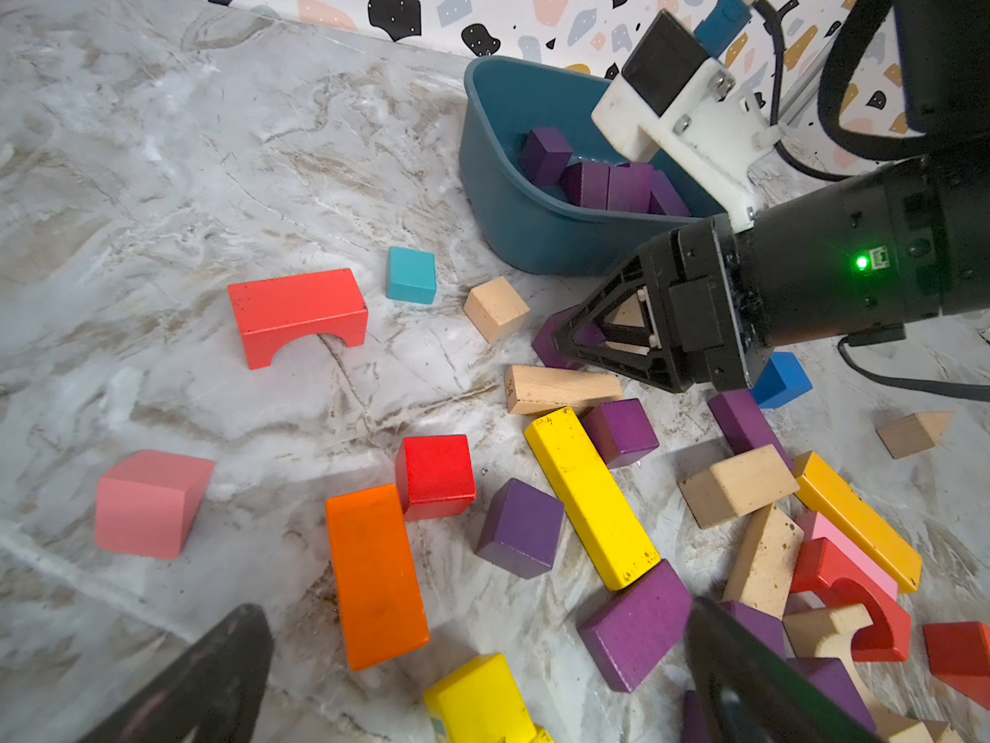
If this photo were flipped horizontally, left to right, would the yellow bar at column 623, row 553 be on the right or left side of the light blue cube at column 413, row 267?
=> Left
If this photo is mirrored horizontally, which side of the light blue cube at column 413, row 267 will the yellow bar be on, left or right?
=> Left
